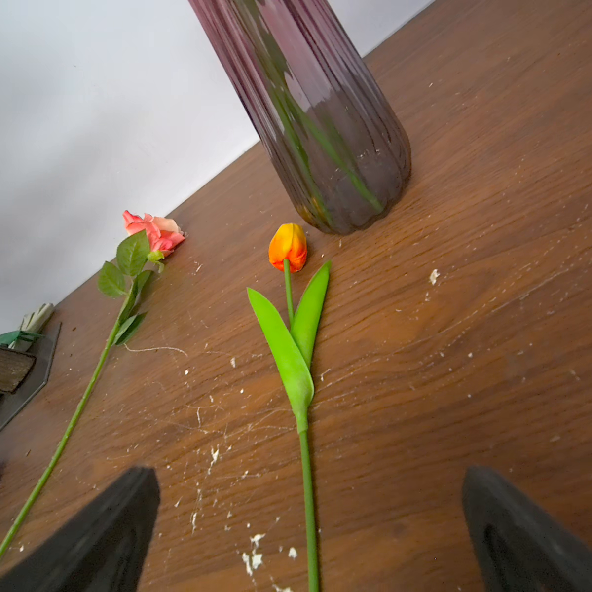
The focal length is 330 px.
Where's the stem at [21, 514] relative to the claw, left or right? Left
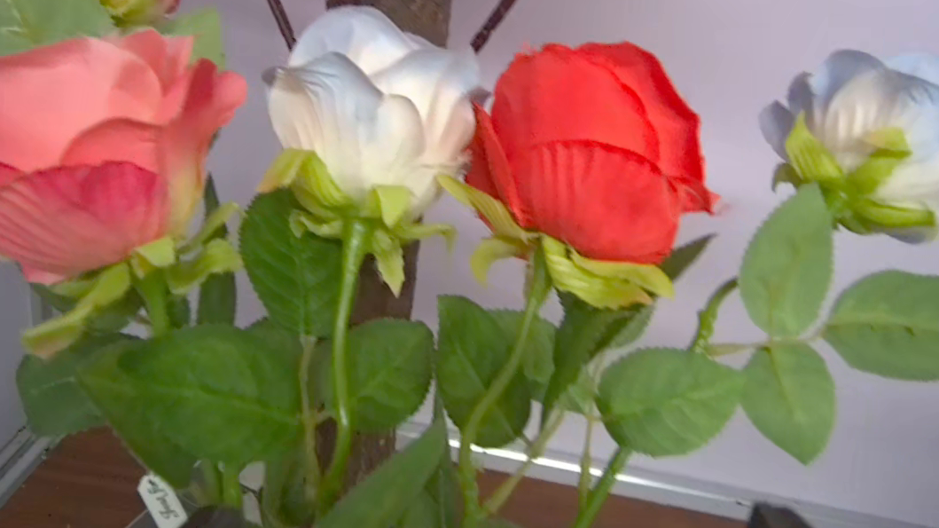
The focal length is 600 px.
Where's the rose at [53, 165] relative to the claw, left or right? Left
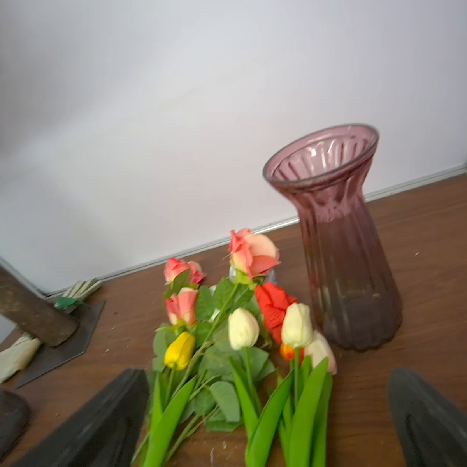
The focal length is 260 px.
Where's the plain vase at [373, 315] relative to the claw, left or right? Right
